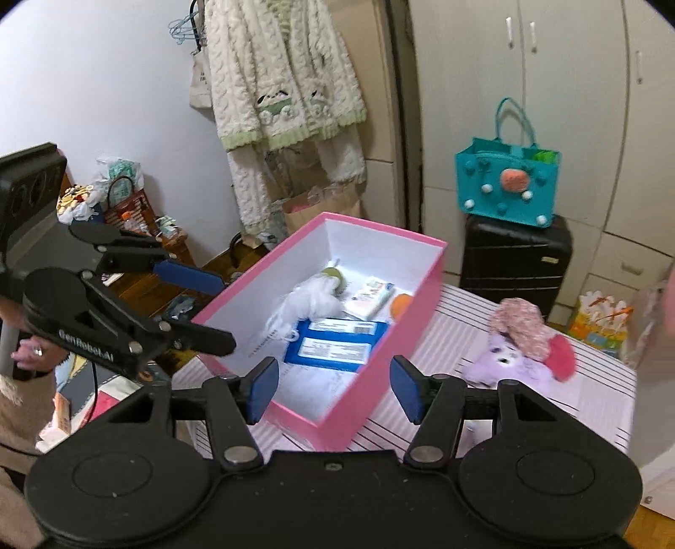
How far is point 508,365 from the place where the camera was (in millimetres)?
307

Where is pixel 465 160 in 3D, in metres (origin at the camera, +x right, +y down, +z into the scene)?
(0.358, -0.357, 0.745)

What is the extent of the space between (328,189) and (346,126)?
0.264m

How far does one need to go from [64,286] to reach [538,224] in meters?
0.964

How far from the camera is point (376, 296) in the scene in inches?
17.46

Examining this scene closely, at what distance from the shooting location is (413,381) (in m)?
0.113

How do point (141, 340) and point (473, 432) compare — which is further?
point (473, 432)

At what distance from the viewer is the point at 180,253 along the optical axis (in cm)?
108.4

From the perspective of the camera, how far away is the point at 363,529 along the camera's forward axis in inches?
1.59

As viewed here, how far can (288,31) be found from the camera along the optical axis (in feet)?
2.449

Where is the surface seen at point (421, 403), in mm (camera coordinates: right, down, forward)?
(32, 40, 104)

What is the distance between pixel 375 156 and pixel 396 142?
0.120 m

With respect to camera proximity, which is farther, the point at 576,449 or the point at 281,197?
the point at 281,197

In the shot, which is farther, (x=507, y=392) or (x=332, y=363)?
(x=332, y=363)

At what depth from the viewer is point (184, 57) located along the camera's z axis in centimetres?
100.9

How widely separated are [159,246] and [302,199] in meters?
1.107

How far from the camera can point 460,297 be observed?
0.449 meters

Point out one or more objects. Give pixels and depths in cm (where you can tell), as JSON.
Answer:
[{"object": "floral pink cloth", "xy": [523, 323], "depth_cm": 31.7}, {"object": "small carton", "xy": [373, 298], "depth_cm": 44.2}, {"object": "pink box", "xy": [380, 368], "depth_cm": 30.1}, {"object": "fluffy robe", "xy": [287, 85], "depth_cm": 81.8}, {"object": "orange ball", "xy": [401, 303]}, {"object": "purple plush", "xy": [511, 363], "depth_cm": 30.8}]
